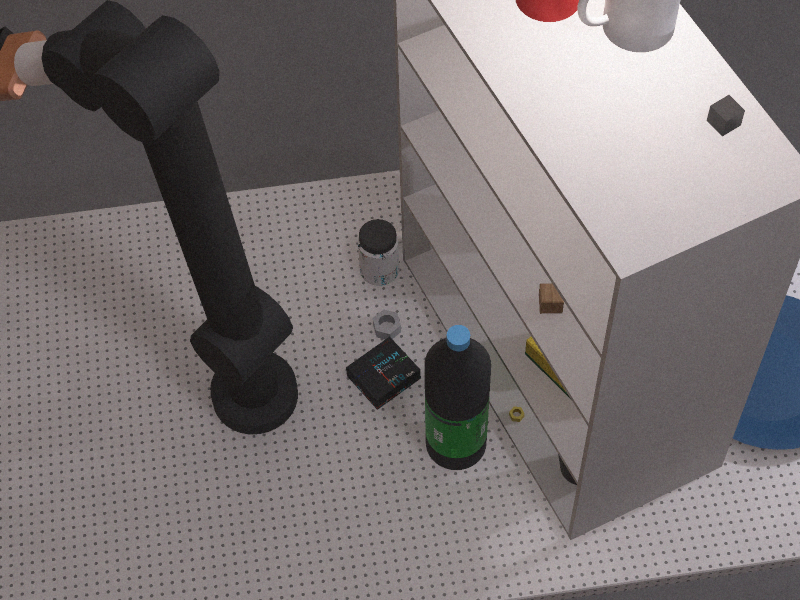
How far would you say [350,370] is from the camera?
7.317ft

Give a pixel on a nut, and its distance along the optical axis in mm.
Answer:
[386, 318], 2298 mm

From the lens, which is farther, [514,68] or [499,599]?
[499,599]

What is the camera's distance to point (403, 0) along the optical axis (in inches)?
73.17

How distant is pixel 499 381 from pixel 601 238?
0.708 m

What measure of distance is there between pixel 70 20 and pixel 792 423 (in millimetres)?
2214

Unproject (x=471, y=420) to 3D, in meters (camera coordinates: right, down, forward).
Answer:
(0.096, 0.162, 2.050)

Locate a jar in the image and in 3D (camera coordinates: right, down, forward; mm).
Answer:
(378, 252), at (-32, -70, 2257)

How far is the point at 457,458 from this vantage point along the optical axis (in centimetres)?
214.3

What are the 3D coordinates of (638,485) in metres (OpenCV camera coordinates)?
(0.323, 0.252, 2.065)

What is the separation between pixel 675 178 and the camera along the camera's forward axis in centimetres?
159.5

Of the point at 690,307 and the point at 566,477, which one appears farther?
the point at 566,477

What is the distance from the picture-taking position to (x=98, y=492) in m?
2.170

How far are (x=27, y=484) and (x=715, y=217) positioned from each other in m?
1.110

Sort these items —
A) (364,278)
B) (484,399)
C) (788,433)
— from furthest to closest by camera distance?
1. (364,278)
2. (788,433)
3. (484,399)

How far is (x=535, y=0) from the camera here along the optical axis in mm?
1686

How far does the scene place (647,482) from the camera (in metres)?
2.073

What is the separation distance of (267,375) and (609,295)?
1.986 ft

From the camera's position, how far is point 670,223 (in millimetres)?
1566
